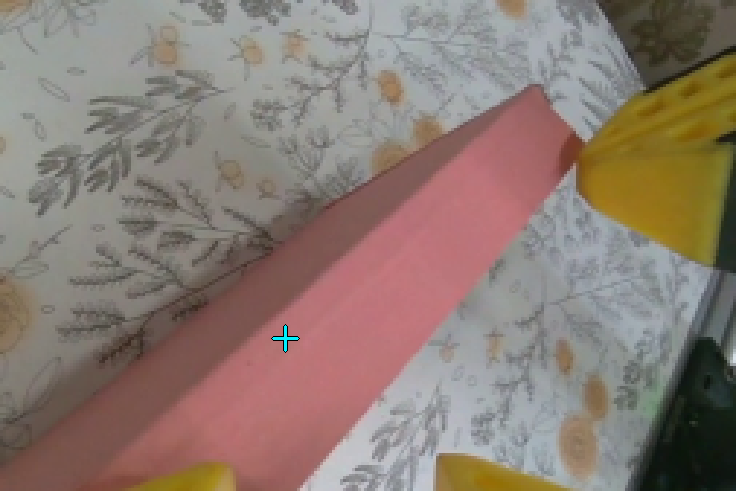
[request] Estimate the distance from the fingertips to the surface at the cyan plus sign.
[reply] About 0.044 m.
